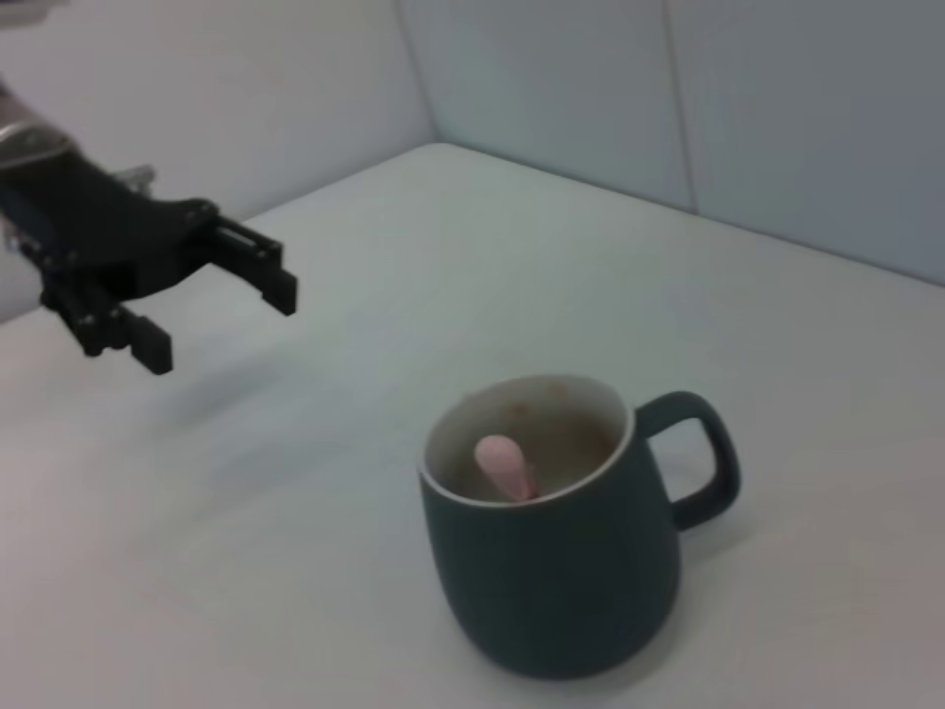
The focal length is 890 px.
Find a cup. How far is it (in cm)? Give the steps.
Pixel: (569, 517)
Edges: (579, 377), (579, 677)
Span in pixels = 677 - 377 = 300 px
Actual span ≈ 11.7 cm
Distance from the camera = focal length * actual span / span in pixels = 890 * 11.7 / 300 = 34.7 cm
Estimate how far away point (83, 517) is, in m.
0.537
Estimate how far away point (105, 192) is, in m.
0.472
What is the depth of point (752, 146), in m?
0.565
